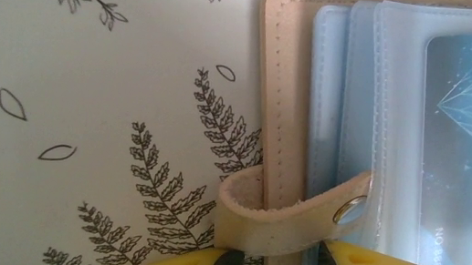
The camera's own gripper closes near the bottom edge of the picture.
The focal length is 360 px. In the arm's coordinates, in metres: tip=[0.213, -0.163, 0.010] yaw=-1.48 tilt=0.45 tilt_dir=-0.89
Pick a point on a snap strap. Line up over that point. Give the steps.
Snap strap: pixel (287, 218)
Where the gripper would land: (273, 256)
Offset right in the image ≈ -0.001 m
Offset up in the image ≈ 0.016 m
Image right, in the arm's axes = (cos(yaw), sin(yaw)) = (cos(-1.48), sin(-1.48)) = (0.091, -0.996)
Image up, in the arm's axes = (-sin(yaw), cos(yaw)) = (0.996, 0.091)
Move = offset right * image right + offset up * image up = -0.001 * (0.091, -0.996) + 0.016 * (0.996, 0.091) = (0.016, 0.002) m
Target = tip + move = (0.213, -0.163) + (0.016, 0.002) = (0.229, -0.161) m
Distance to move = sqrt(0.016^2 + 0.002^2) = 0.016 m
Lined up before moving (within 0.02 m)? 0.016 < 0.02, so yes
